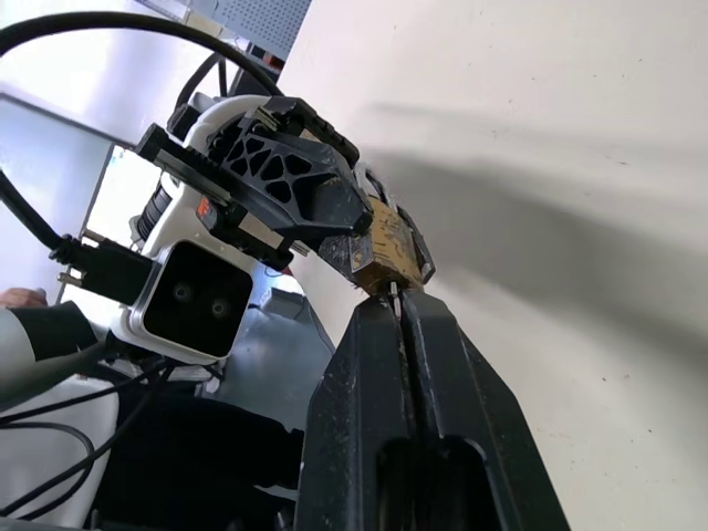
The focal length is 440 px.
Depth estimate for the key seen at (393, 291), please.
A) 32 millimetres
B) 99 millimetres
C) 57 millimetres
B) 99 millimetres
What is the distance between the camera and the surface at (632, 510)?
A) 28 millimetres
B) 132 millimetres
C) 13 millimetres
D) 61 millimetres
B) 132 millimetres
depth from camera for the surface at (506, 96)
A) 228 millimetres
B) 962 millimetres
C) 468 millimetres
A) 228 millimetres
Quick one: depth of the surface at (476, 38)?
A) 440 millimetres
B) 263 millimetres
B) 263 millimetres
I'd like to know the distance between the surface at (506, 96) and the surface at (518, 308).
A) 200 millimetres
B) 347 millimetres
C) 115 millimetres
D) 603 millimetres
C) 115 millimetres
